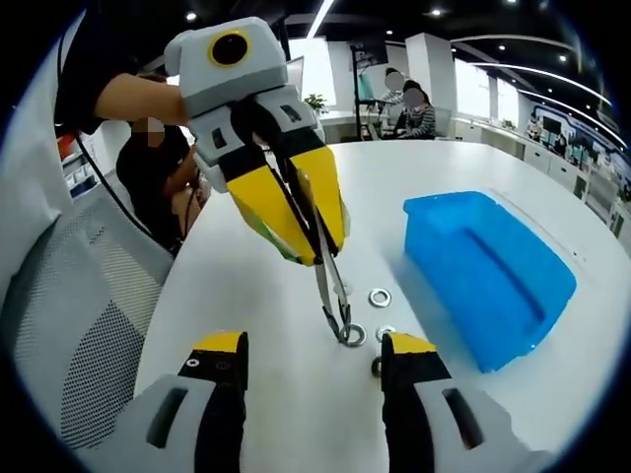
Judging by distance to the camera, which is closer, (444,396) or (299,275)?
(444,396)

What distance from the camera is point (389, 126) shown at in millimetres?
1995

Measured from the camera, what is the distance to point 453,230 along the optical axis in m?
0.206

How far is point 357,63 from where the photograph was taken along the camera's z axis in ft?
4.405

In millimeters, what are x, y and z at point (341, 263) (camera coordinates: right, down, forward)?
(24, 22, 200)

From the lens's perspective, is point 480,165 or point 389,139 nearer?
point 480,165

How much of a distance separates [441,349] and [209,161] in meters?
0.188

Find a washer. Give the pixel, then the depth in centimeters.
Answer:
(351, 334), 13.9 centimeters

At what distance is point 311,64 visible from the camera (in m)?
3.000

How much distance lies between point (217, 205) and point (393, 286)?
1.092ft

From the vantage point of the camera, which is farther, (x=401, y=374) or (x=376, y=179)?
(x=376, y=179)

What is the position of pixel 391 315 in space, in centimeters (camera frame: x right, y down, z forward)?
(5.8, 5.8, 14.7)

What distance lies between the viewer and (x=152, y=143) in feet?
1.981

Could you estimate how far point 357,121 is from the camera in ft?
5.390

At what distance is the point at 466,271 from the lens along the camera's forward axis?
0.365 ft

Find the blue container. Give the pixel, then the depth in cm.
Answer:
(493, 277), 14.9 cm

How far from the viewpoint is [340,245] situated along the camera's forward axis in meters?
0.080

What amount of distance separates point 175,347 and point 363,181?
0.365m

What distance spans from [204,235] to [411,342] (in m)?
0.292
